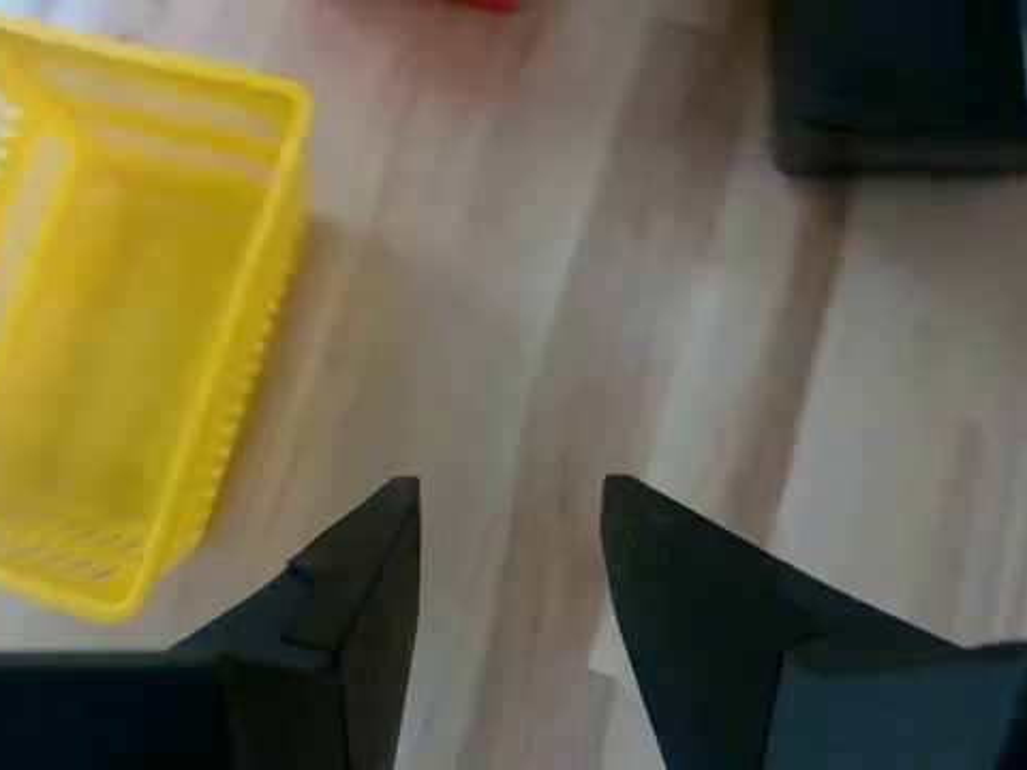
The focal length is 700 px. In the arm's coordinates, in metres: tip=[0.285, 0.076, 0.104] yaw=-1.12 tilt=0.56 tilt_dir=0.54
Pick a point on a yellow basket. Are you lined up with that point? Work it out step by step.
Yellow basket: pixel (7, 430)
Going straight down, the gripper lands at: (510, 527)
Error right in the image ~ -0.178 m
Error up in the image ~ 0.034 m
Image right, in the arm's axes = (cos(yaw), sin(yaw)) = (cos(-1.12), sin(-1.12)) = (0.436, -0.900)
Image up, in the arm's axes = (-sin(yaw), cos(yaw)) = (0.900, 0.436)
Move = error right * image right + error up * image up = -0.178 * (0.436, -0.900) + 0.034 * (0.900, 0.436) = (-0.047, 0.175) m
Target = tip + move = (0.285, 0.076) + (-0.047, 0.175) = (0.238, 0.251) m
Distance to move = sqrt((-0.047)**2 + 0.175**2) = 0.181 m
Lined up (within 0.02 m)? 0.181 >= 0.02, so no
